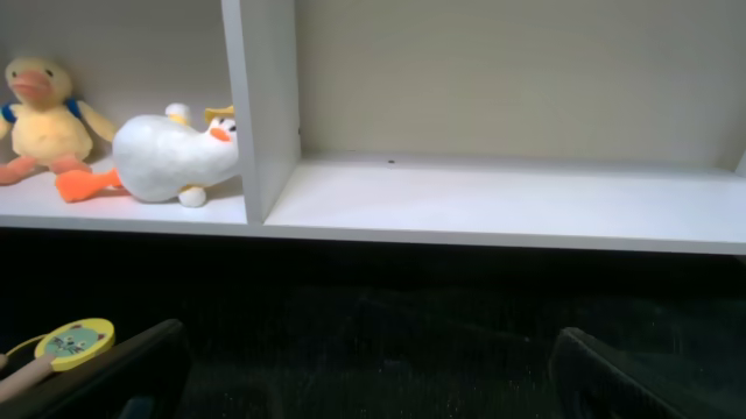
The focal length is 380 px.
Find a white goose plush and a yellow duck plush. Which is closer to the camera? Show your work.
White goose plush: at (169, 157), depth ~ 32.0 cm
Yellow duck plush: at (42, 116), depth ~ 37.6 cm
Depths: 32.0 < 37.6
Closer: white goose plush
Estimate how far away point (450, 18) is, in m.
0.41
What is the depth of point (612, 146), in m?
0.47
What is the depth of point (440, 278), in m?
0.41
